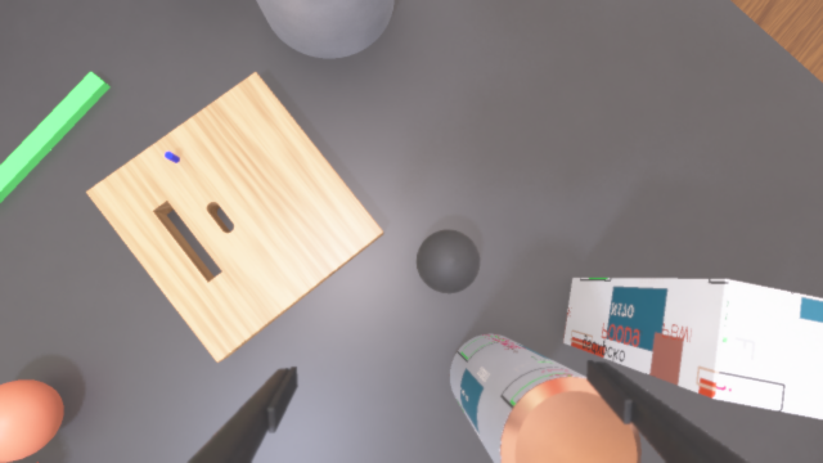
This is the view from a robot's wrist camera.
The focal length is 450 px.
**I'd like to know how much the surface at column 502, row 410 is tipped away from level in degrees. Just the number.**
90

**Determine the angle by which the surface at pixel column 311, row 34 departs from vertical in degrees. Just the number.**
2

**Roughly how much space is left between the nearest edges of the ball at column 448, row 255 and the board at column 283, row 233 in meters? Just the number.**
0.024

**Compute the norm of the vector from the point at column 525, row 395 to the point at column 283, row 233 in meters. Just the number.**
0.175

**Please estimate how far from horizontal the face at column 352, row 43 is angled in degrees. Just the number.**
87

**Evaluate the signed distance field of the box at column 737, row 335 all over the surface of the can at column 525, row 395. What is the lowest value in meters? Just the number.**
0.027

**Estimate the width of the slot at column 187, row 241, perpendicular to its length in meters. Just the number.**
0.011

